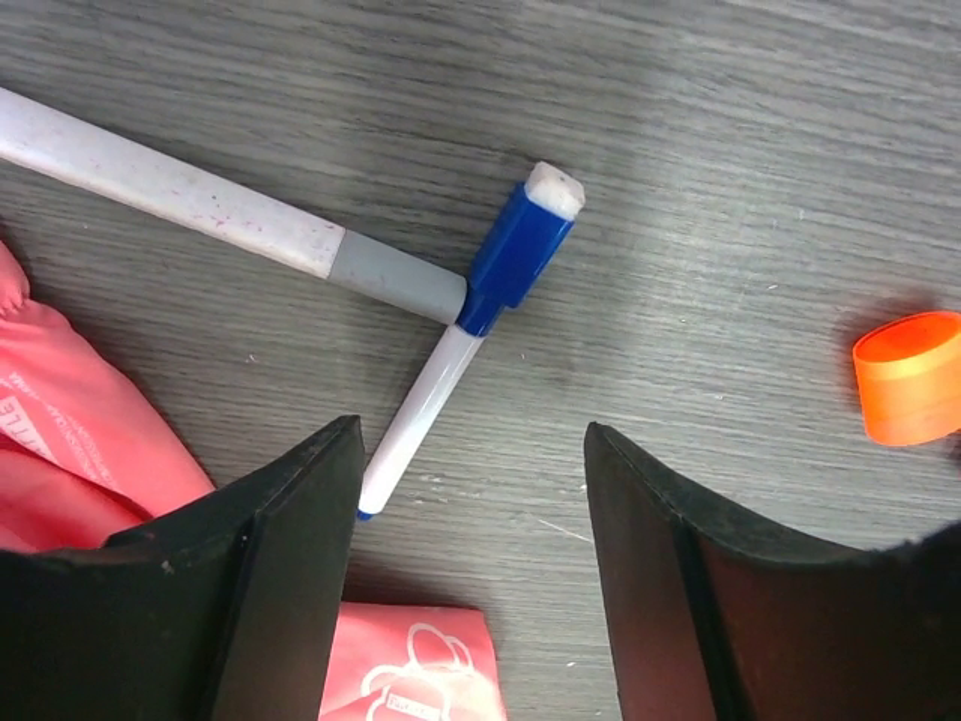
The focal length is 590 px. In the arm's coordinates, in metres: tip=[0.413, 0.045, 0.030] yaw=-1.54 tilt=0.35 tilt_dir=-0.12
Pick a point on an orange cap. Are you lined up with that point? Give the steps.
Orange cap: pixel (909, 359)
Going straight down, the gripper lands at: (469, 398)
Offset right in the picture ~ 0.108 m
Offset up in the picture ~ 0.019 m
Picture right, in the arm's axes = (cos(yaw), sin(yaw)) = (cos(-1.54), sin(-1.54)) = (0.031, -1.000)
Picture up, in the arm's axes = (-sin(yaw), cos(yaw)) = (1.000, 0.031)
Move = offset right * picture right + offset up * picture up = 0.108 * (0.031, -1.000) + 0.019 * (1.000, 0.031) = (0.022, -0.107) m
Goal = tip + move = (0.413, 0.045) + (0.022, -0.107) = (0.435, -0.062) m
Length of the move = sqrt(0.022**2 + (-0.107)**2) = 0.109 m
Lined up (within 0.02 m)? 0.109 >= 0.02, so no
